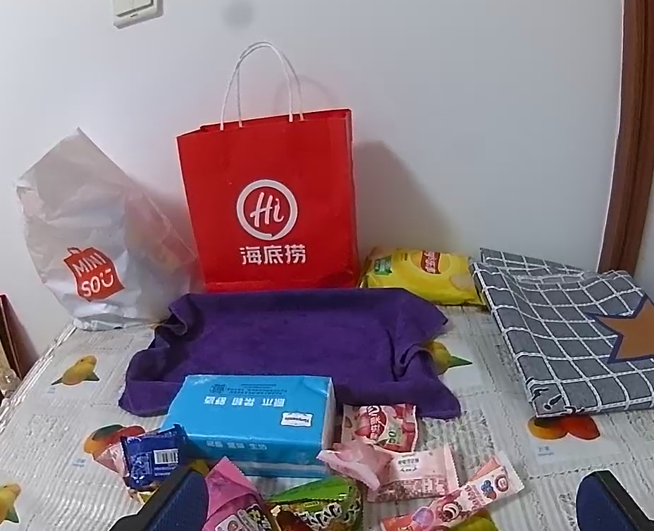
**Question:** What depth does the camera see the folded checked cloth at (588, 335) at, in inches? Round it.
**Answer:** 19 in

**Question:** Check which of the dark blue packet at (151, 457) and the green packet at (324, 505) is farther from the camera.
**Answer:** the dark blue packet

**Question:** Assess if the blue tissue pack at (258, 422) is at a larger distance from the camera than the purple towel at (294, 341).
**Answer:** no

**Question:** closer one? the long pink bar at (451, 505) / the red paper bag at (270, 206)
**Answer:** the long pink bar

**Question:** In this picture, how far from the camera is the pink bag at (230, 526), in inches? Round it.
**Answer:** 10 in

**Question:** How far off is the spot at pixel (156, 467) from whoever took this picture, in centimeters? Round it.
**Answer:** 32 cm

